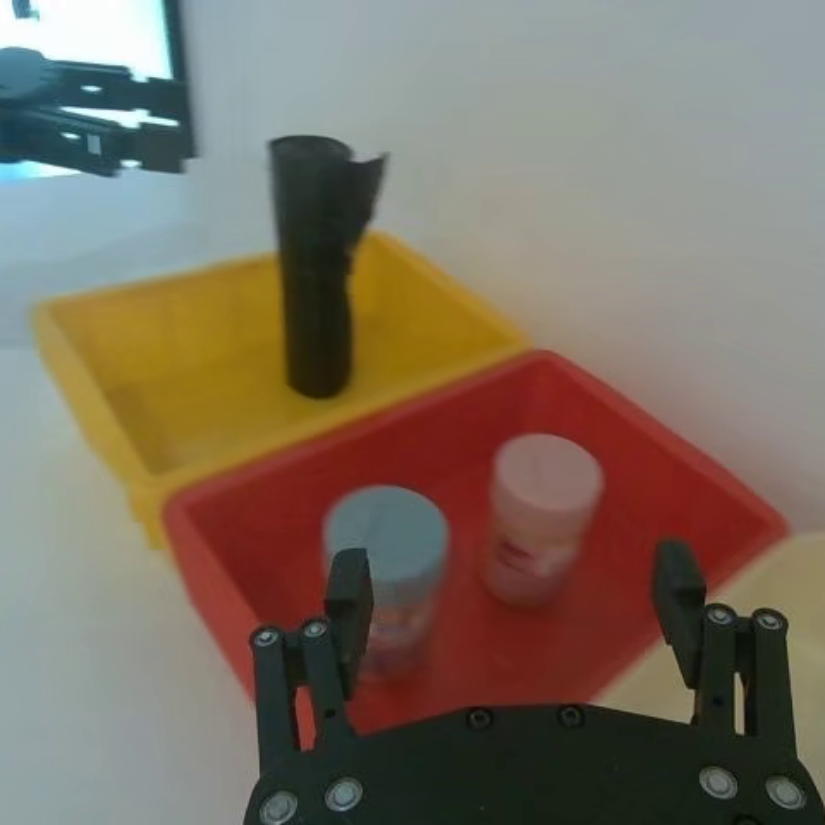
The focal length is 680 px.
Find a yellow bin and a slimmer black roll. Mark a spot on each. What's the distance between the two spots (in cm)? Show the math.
Yellow bin: pixel (167, 368), depth ≈ 45.1 cm
Slimmer black roll: pixel (325, 193), depth ≈ 36.5 cm
Difference in the image plane ≈ 15.4 cm
Depth difference = 45.1 − 36.5 = 8.6 cm
Distance = √(difference in the image plane² + depth difference²) = √(15.4² + 8.6²) = 17.6 cm
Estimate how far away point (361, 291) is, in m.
0.523
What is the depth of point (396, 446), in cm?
36.2
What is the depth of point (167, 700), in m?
0.292
